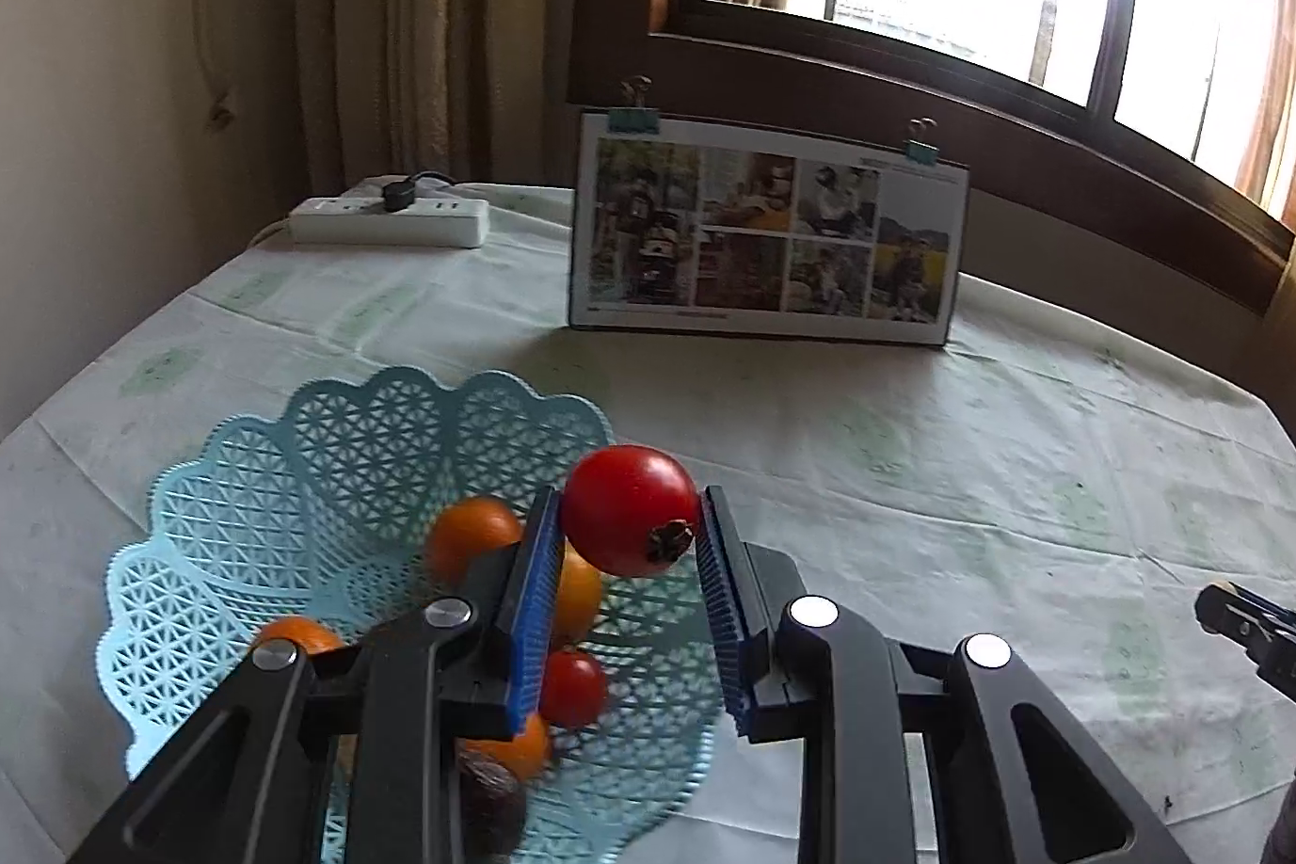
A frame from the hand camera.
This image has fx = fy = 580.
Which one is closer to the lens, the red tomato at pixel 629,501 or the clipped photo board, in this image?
The red tomato
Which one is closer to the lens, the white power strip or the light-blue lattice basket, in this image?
The light-blue lattice basket
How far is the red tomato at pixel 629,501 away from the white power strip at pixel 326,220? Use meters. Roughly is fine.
0.46 metres
